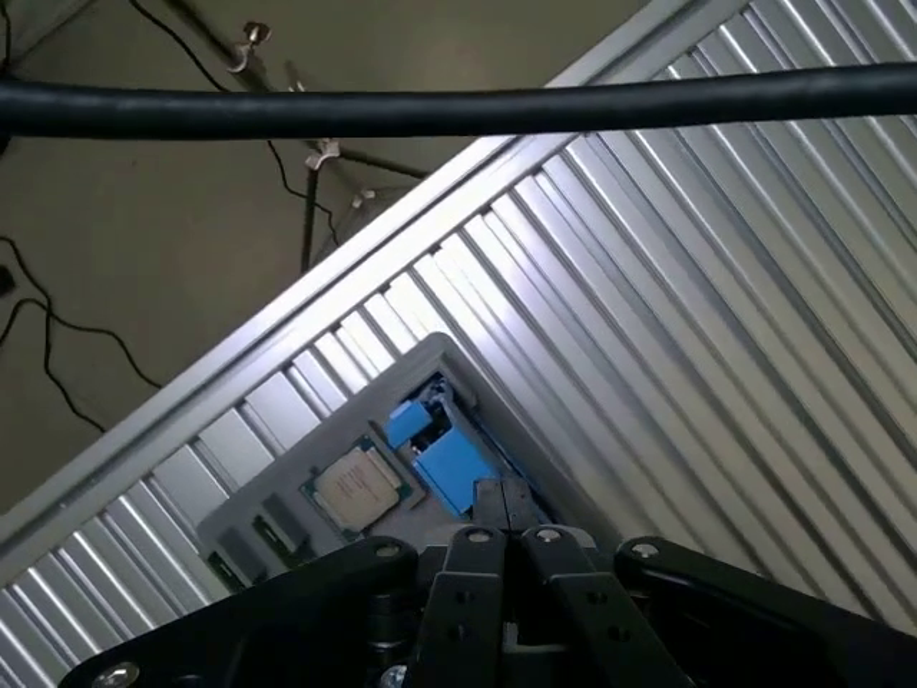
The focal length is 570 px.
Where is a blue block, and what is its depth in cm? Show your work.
Position in the image: (450, 466)
Edge pixels: (434, 490), (479, 452)
Apparent span = √((479 - 434)² + (490 - 452)²) = 59 px
Real span ≈ 2.1 cm
Distance = focal length × real span / apparent span = 570 × 2.1 / 59 = 20.3 cm
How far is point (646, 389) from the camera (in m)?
0.357
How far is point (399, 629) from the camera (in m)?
0.101
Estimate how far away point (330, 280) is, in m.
0.359
